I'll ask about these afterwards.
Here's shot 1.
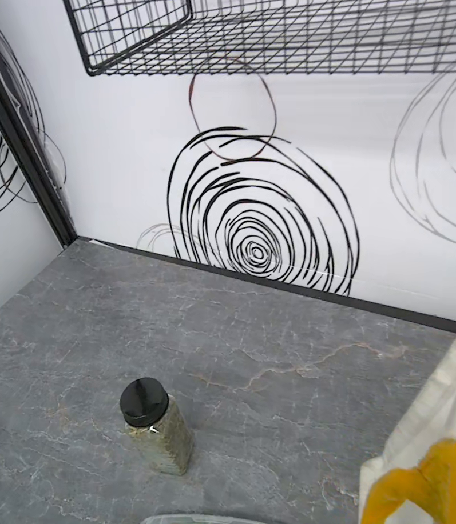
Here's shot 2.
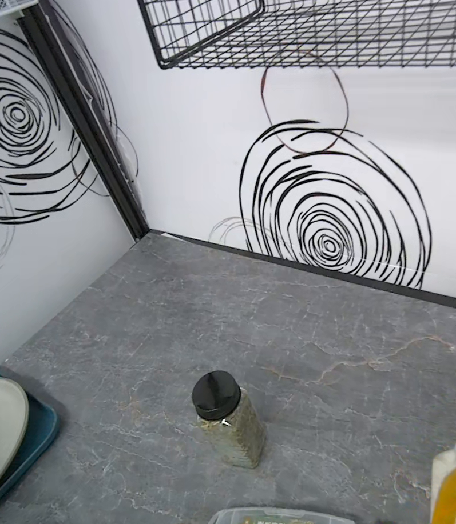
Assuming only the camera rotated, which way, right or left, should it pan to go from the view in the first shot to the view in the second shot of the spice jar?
left

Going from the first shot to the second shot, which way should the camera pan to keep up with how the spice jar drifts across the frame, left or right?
right

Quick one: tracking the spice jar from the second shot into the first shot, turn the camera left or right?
left

